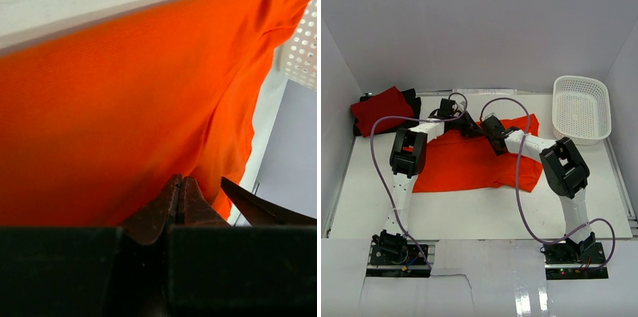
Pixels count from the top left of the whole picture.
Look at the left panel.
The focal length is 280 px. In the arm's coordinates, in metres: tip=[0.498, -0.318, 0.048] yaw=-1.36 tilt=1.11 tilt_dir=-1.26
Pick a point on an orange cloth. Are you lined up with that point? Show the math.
Orange cloth: pixel (99, 119)
Going straight down, the gripper lands at: (164, 173)
Error right in the picture ~ -0.028 m
Error up in the picture ~ 0.057 m
Picture right, in the arm's axes = (cos(yaw), sin(yaw)) = (cos(-1.36), sin(-1.36)) = (0.209, -0.978)
Picture up, in the arm's axes = (-sin(yaw), cos(yaw)) = (0.978, 0.209)
Move = error right * picture right + error up * picture up = -0.028 * (0.209, -0.978) + 0.057 * (0.978, 0.209) = (0.050, 0.039) m
Goal = tip + move = (0.498, -0.318) + (0.050, 0.039) = (0.548, -0.279) m
Distance to move = sqrt(0.050**2 + 0.039**2) = 0.063 m
Lined up (within 0.02 m)? 0.063 >= 0.02, so no
